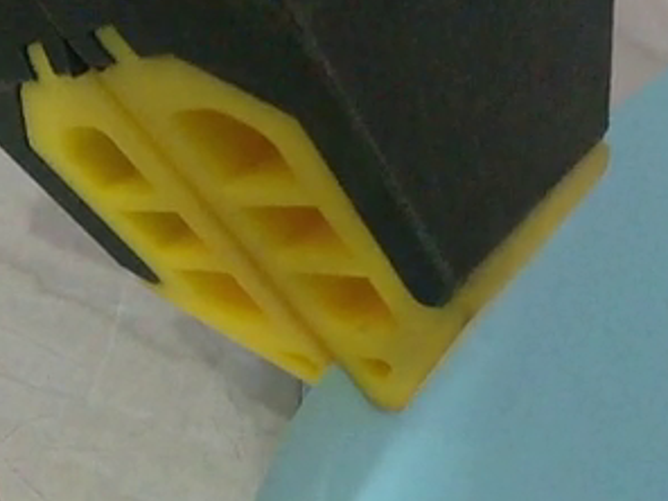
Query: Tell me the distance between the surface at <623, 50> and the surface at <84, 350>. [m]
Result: Approximately 0.197 m.
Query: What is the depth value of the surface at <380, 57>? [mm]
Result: Maybe 70 mm.
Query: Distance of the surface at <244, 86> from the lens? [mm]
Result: The depth is 71 mm.
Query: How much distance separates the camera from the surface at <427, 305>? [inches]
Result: Looks like 3.4 in.
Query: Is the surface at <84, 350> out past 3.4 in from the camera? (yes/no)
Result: Yes.
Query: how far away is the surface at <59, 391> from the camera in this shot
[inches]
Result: Close to 6.0 in.
